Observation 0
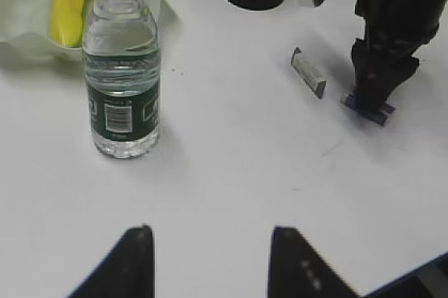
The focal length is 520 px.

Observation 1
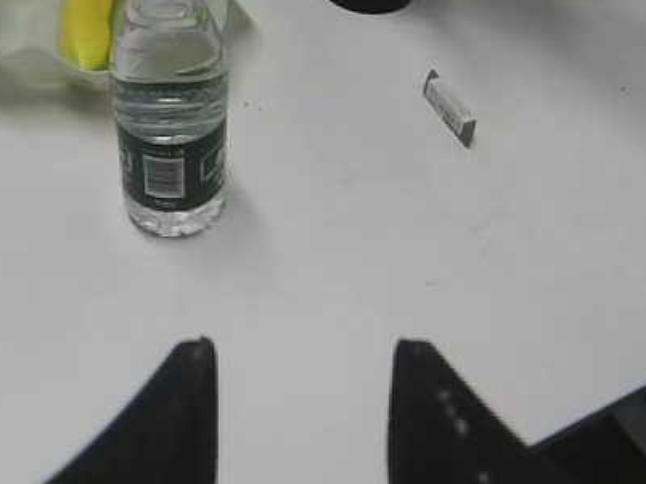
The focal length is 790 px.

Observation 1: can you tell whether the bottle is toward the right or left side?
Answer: left
